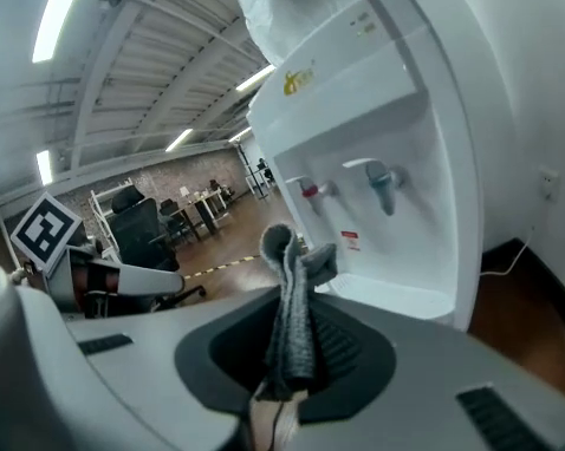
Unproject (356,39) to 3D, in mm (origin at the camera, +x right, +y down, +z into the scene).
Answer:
(67, -168, 102)

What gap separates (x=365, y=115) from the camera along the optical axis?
147 mm

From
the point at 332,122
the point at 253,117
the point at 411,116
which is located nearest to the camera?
the point at 411,116

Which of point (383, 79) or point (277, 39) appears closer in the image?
point (383, 79)

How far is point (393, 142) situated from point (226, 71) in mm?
4069

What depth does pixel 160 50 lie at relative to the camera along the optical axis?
4.887 feet

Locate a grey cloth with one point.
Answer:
(291, 273)

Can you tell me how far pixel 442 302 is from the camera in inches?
7.80

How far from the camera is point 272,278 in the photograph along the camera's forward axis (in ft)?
4.31

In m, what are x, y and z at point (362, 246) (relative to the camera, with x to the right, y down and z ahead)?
(0.139, 0.039, 0.299)

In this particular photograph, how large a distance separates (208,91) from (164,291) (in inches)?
173.97

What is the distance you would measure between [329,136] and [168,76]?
360.2cm

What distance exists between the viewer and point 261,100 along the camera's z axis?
0.770 feet

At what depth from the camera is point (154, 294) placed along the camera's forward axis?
16.5cm

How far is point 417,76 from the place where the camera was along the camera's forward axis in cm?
9.0

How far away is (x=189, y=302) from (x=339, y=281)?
1.47 meters

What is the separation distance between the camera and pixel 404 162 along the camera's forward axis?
0.15 metres

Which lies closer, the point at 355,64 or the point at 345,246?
the point at 355,64
